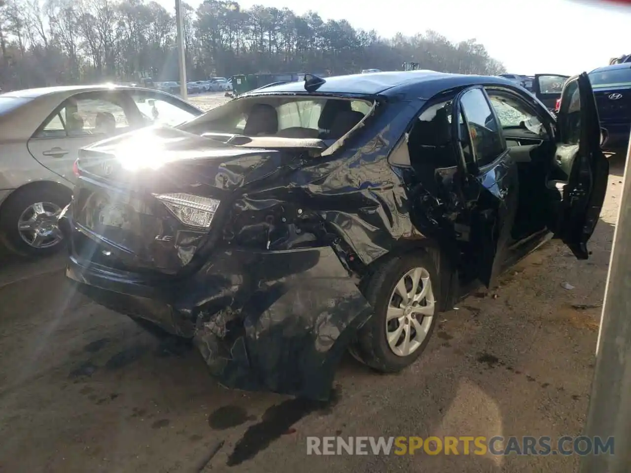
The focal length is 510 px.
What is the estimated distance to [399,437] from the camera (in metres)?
2.49

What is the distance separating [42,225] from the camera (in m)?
4.93

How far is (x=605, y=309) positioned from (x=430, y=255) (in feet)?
5.32

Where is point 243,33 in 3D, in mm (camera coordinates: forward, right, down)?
(75812, -10738, -30370)

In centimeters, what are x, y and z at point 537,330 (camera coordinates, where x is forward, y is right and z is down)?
(351, 153, 65)

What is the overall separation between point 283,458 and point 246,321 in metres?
0.68

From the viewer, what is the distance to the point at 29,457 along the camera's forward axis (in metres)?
2.39

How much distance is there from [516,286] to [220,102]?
2853cm

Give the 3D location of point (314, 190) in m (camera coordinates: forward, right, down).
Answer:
(2.44, 0.00, -0.22)

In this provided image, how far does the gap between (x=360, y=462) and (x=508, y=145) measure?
2779 mm

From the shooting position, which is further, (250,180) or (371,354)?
(371,354)

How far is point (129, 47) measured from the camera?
59406 millimetres

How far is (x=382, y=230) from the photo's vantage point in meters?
2.67

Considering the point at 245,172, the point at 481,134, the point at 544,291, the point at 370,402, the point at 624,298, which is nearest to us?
the point at 624,298

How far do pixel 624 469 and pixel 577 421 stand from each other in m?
1.22

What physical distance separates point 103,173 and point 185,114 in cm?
363

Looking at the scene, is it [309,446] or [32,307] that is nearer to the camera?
[309,446]

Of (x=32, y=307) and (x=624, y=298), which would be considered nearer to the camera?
(x=624, y=298)

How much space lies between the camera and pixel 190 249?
2.39m

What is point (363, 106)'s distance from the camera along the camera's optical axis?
2975mm

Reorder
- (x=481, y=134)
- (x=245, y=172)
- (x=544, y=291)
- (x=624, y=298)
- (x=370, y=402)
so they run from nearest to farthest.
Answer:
(x=624, y=298), (x=245, y=172), (x=370, y=402), (x=481, y=134), (x=544, y=291)

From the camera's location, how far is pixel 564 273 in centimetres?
447

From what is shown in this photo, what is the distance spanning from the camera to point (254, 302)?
2307 millimetres
